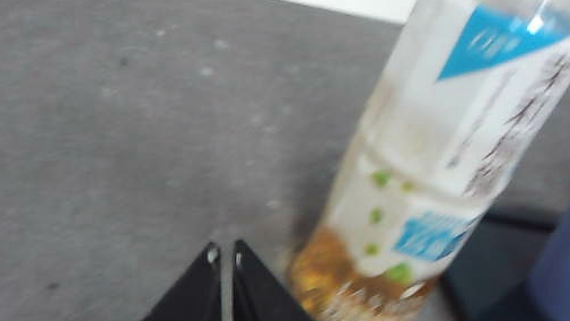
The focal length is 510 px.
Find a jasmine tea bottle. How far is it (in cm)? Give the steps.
Position in the image: (444, 135)
Edges: (386, 64), (524, 152)
Size in the image = sqrt((524 - 386)^2 + (152 - 64)^2) = 164 px
Actual size: about 6.3 cm
Depth = focal length * actual size / size in the image = 510 * 6.3 / 164 = 19.6 cm
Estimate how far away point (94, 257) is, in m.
0.27
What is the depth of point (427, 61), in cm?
19.3
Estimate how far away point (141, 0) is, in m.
0.59
